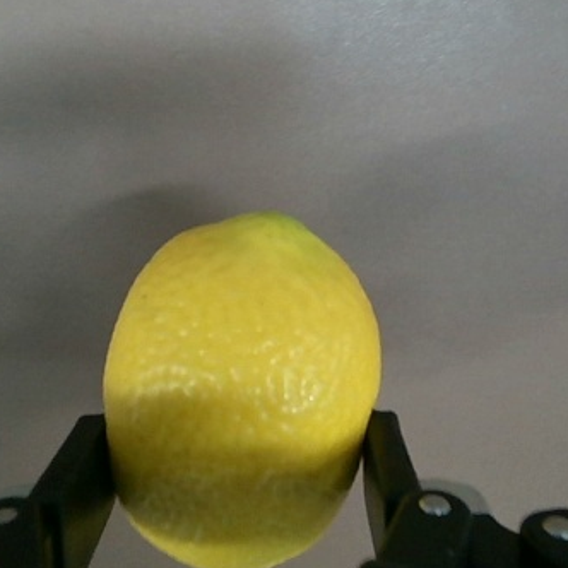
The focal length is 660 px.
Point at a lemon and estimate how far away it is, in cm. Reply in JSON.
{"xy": [240, 382], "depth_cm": 12.6}
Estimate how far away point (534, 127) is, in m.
0.23
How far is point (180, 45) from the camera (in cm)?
22.0
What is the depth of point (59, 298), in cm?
23.7
